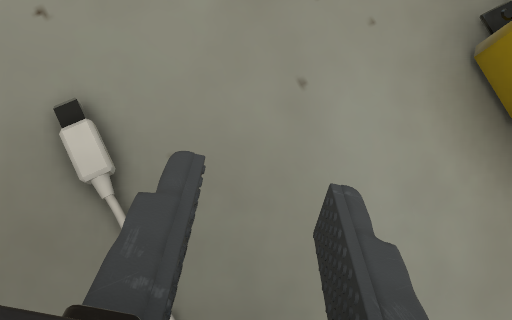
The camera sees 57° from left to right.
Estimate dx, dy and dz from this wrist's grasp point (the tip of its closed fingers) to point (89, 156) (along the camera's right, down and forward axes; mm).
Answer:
(-80, -13, 70)

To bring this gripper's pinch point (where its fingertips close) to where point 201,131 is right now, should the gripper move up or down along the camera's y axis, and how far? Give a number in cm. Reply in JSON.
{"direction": "up", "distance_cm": 2.6}

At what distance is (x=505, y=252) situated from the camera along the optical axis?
255 mm

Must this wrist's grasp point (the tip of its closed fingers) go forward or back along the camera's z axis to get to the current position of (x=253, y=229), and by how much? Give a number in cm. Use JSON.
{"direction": "forward", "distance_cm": 8.8}

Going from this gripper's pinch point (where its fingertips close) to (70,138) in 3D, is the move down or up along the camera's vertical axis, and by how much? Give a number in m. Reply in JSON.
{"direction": "up", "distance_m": 0.021}

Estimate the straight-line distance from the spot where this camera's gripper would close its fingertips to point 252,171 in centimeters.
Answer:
9.3

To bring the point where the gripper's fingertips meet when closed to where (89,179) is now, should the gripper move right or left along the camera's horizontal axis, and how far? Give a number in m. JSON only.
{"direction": "left", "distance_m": 0.079}

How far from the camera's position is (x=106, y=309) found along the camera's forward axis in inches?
3.04

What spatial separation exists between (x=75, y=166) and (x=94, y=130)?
19mm

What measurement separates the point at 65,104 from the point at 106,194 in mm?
48

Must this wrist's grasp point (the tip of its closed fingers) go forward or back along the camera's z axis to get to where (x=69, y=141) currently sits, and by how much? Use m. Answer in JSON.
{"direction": "forward", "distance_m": 0.070}

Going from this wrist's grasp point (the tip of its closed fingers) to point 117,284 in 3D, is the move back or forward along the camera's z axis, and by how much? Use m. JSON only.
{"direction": "back", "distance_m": 0.065}

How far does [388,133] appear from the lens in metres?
0.258

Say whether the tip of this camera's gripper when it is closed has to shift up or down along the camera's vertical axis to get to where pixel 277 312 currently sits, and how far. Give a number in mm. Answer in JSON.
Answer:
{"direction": "down", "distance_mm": 64}

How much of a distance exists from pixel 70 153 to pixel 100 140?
0.015 m

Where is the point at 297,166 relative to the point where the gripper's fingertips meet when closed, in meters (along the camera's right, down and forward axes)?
(0.020, -0.008, 0.096)

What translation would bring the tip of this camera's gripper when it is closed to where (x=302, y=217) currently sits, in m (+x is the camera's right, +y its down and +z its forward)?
(0.022, 0.018, 0.092)

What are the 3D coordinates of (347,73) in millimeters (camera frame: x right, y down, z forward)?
(50, -48, 261)

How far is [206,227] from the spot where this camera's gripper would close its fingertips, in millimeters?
92

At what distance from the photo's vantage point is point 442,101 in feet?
0.872
